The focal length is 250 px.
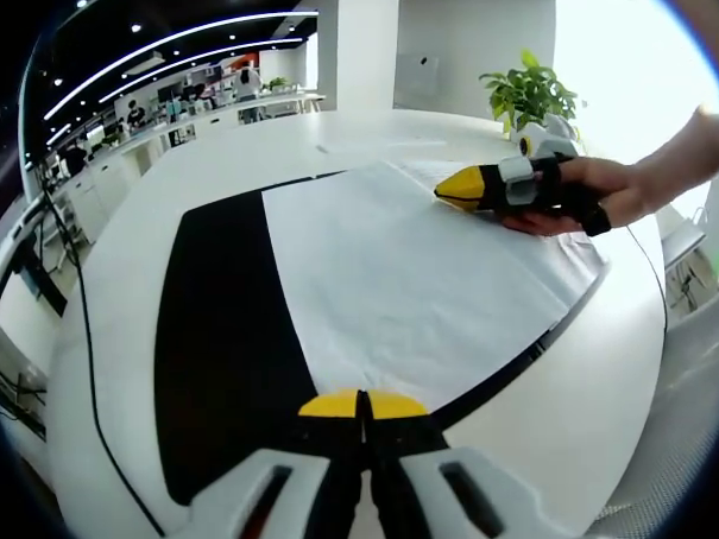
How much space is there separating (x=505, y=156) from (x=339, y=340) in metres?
0.619

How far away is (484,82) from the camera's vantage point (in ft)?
6.121

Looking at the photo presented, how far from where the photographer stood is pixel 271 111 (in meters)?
3.280

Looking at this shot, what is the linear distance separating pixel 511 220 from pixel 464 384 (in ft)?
0.589

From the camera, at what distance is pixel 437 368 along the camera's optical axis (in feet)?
0.426

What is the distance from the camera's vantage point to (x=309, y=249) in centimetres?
20.7

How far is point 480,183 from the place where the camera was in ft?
0.675

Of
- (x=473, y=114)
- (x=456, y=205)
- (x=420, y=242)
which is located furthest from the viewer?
(x=473, y=114)

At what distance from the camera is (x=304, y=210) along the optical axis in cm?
25.5

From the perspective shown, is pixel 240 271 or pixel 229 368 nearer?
pixel 229 368

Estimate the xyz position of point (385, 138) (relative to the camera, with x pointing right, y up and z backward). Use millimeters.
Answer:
(58, 294, -505)

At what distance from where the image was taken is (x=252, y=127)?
694mm

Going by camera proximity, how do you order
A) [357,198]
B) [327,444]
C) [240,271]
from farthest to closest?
[357,198] → [240,271] → [327,444]

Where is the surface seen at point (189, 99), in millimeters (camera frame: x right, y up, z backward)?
(-2991, 3025, -2859)

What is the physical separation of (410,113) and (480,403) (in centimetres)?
108.8

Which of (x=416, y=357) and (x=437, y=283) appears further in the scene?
(x=437, y=283)

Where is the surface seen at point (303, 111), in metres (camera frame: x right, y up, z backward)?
(-0.779, 2.212, -2.926)

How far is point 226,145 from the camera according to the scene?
53.2 cm

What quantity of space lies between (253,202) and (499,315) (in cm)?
28.0

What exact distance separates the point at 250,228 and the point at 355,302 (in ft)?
0.467

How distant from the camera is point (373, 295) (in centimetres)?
17.0

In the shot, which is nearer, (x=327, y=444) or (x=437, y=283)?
(x=327, y=444)

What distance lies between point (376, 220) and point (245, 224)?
5.31 inches
